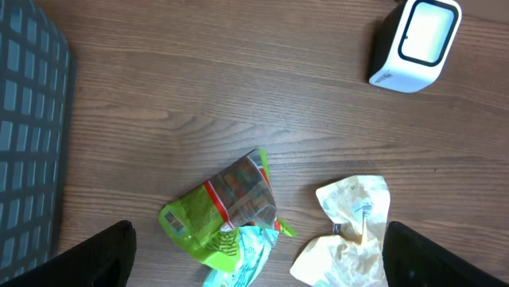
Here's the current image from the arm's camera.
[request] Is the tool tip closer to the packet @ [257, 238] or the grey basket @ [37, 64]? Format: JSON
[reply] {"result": "packet"}
